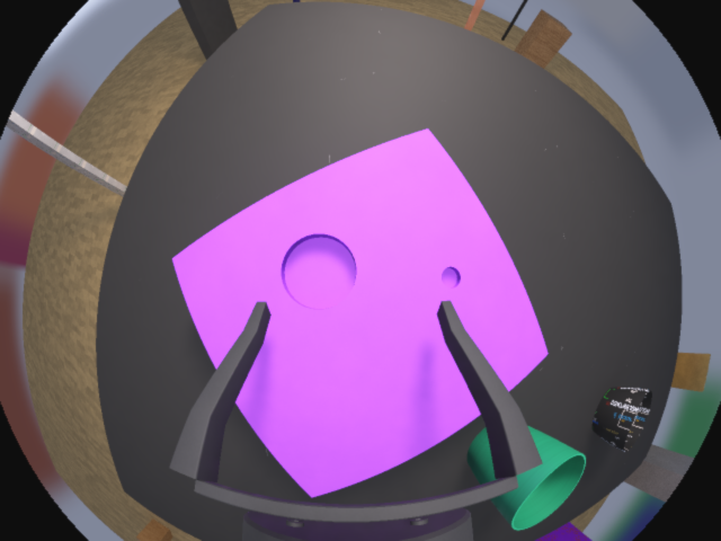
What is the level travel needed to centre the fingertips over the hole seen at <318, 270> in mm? 30 millimetres
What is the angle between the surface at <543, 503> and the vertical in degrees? 1 degree
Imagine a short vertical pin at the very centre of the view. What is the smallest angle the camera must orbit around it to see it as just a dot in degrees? 8 degrees
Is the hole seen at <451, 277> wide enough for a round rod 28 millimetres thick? No
